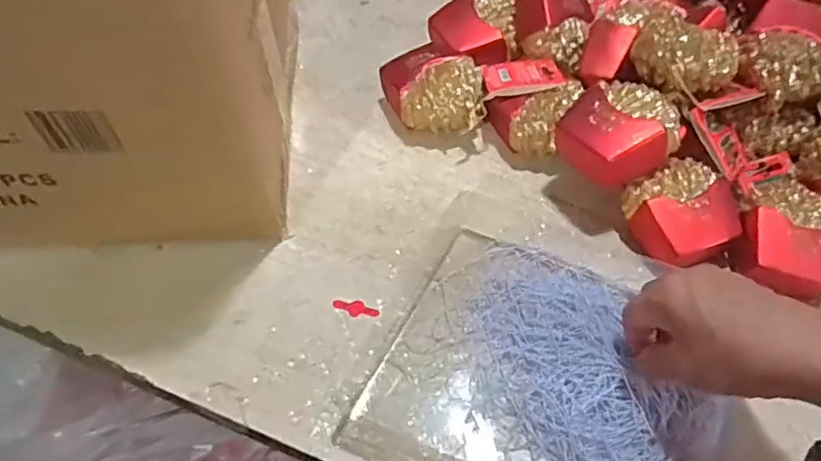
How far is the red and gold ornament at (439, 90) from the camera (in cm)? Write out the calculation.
Edges: (382, 88), (485, 88)
Actual span: about 8.2 cm
Span in pixels = 485 - 382 = 103 px
Focal length: about 610 px
Depth = focal length * actual span / span in pixels = 610 * 8.2 / 103 = 48.6 cm
